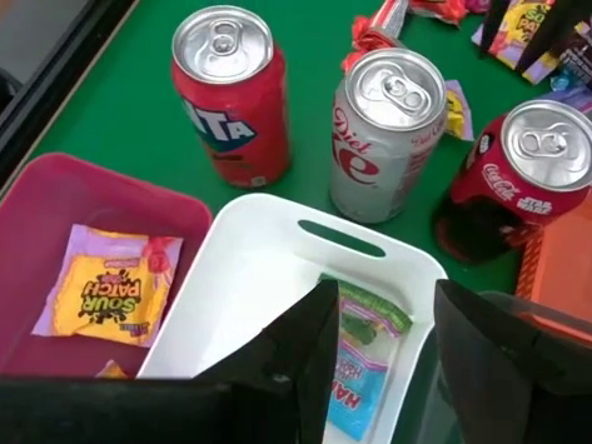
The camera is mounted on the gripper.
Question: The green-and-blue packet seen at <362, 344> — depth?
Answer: 26.6 centimetres

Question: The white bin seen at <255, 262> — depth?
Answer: 28.6 centimetres

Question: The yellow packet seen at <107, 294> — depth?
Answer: 27.4 centimetres

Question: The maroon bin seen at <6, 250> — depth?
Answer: 24.9 centimetres

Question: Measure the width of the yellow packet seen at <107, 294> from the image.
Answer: 7.6 centimetres

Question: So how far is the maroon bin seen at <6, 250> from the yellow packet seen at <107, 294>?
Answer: 6.3 centimetres

